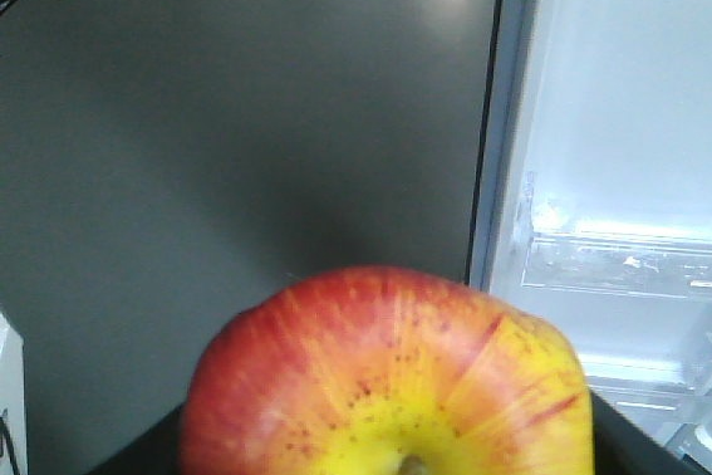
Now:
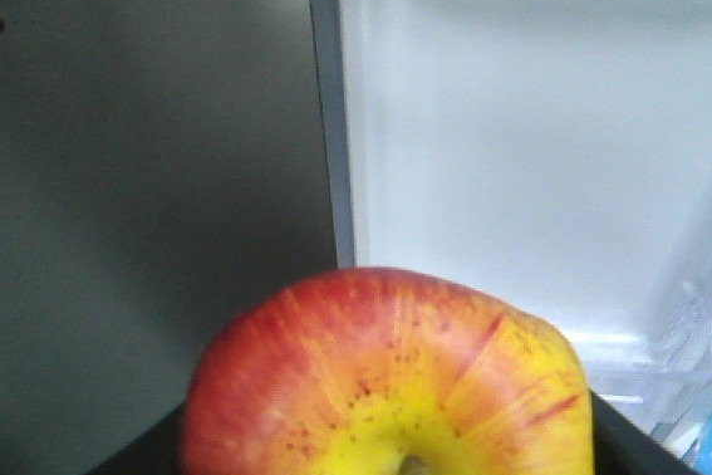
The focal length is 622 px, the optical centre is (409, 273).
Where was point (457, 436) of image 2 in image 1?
moved
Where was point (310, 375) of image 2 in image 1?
moved
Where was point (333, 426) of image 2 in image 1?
moved
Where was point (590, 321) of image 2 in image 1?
[705, 229]
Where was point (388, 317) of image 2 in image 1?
moved
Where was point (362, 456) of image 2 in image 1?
moved
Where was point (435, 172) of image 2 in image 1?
[581, 68]
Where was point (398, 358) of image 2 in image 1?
moved
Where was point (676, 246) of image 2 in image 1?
out of view
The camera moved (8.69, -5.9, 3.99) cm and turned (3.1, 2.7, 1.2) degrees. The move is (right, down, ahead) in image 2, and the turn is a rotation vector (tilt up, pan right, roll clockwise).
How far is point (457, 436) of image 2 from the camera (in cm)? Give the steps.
Match in image 1: it moved, so can't triangulate
Estimated depth ≈ 8.3 cm
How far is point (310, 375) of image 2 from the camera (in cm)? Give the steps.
Match in image 1: it moved, so can't triangulate
Estimated depth ≈ 8.2 cm
